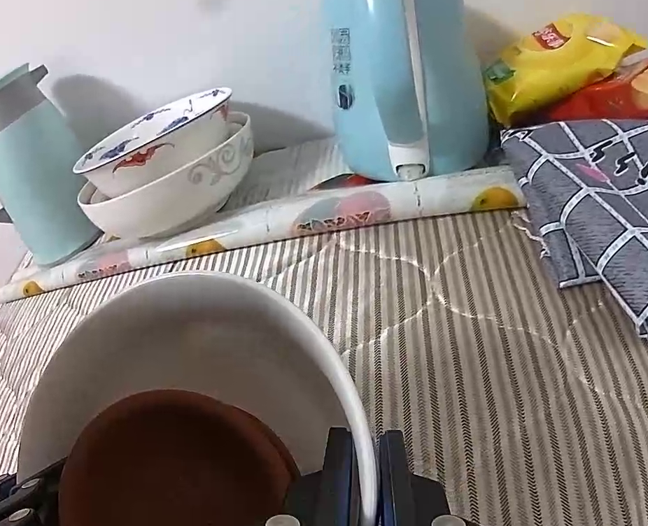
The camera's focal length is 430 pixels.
Operator: Quick one: depth of the surface at (200, 493)? Use inches. No need to be exact. Leave out the unit.
Robot: 4
Operator: Need depth of the surface at (195, 214) from the camera. Use inches. No need to be exact. Leave out the unit.
Robot: 15
Operator: Quick one: the surface at (493, 511) nearer the lens than the surface at (475, 225)? Answer yes or no.
Robot: yes
Operator: Depth comparison between the surface at (58, 464) and the surface at (509, 99): which is farther?
Robot: surface at (509, 99)
